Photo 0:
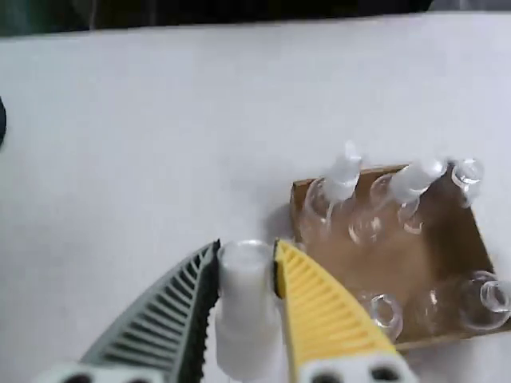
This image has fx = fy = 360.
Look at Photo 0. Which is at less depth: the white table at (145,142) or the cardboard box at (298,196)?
the cardboard box
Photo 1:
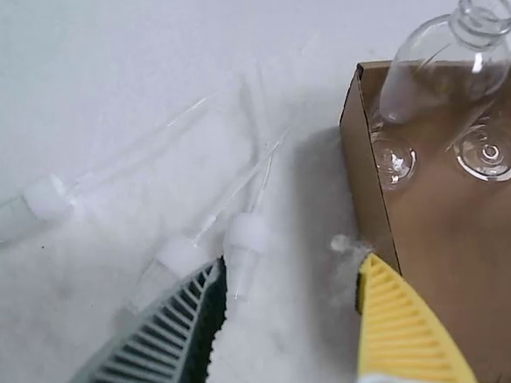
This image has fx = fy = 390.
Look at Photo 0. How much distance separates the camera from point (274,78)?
roughly 46.2 cm
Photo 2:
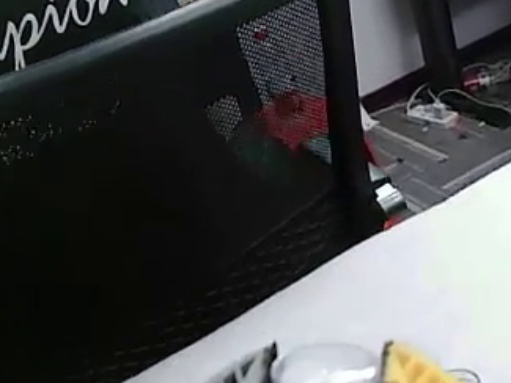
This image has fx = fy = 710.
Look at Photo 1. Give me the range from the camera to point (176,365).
roughly 8.4 cm
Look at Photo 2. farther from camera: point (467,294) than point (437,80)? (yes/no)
no
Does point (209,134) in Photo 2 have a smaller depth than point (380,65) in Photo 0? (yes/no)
no
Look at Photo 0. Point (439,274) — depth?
roughly 36.2 cm
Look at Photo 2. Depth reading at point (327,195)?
roughly 73.8 cm
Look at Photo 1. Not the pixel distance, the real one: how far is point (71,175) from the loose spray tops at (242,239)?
roughly 10.6 cm
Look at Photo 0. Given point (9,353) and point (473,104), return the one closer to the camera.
point (9,353)
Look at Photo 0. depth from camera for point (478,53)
roughly 47.8 cm
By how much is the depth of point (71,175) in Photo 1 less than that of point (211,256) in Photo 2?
50.3 cm
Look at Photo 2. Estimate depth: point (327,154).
roughly 71.9 cm
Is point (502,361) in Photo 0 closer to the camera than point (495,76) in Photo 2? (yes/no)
yes
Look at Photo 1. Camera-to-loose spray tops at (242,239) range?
roughly 19.9 cm
